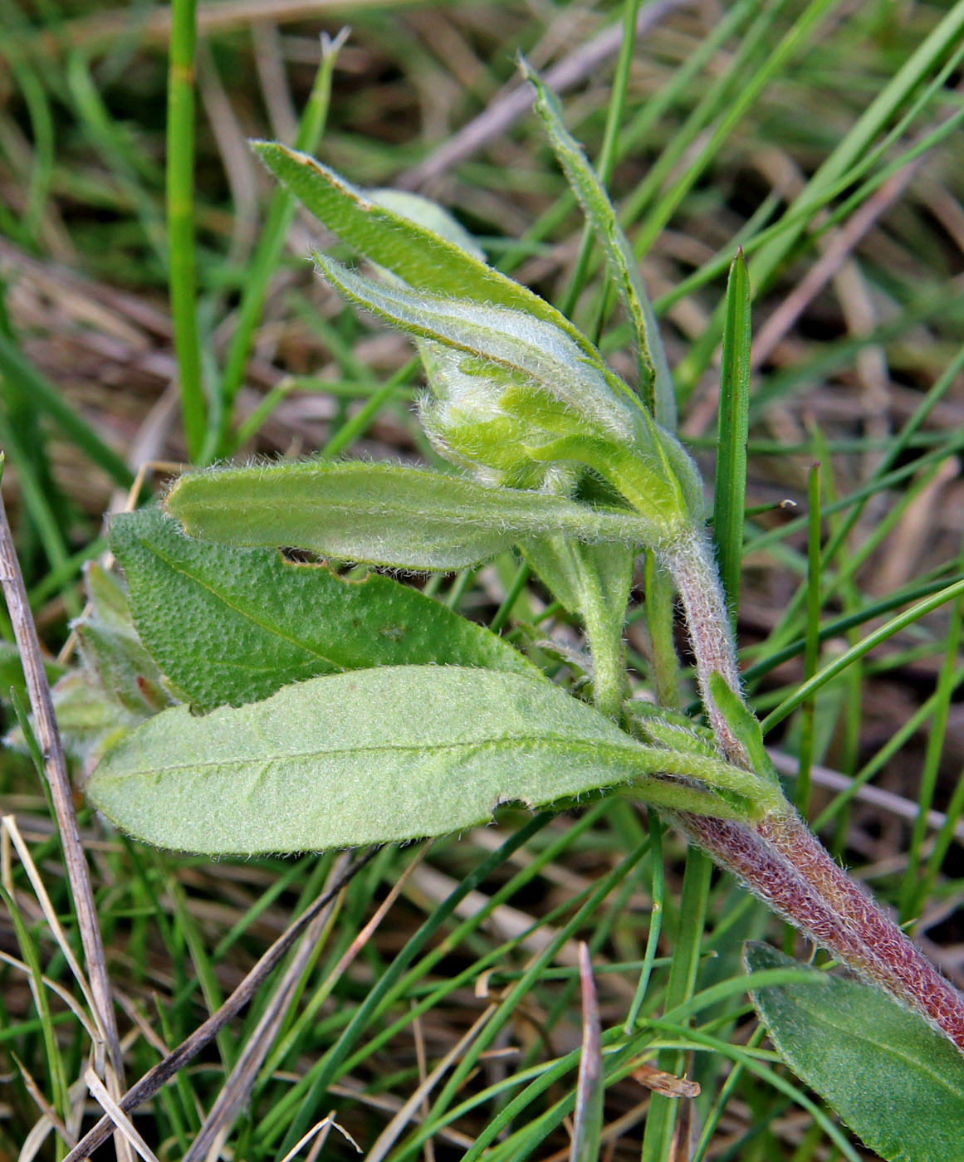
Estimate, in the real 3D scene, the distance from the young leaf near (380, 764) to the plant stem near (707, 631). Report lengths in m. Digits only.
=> 0.026
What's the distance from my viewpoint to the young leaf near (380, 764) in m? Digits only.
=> 0.110
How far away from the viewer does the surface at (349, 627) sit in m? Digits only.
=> 0.119
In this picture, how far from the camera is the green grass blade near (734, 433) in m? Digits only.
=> 0.121
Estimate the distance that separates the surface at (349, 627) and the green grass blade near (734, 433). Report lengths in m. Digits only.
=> 0.033
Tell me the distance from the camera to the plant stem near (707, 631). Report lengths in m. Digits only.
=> 0.117
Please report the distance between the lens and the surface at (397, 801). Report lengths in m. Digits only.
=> 0.108
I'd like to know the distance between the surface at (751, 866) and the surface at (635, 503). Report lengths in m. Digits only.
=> 0.028
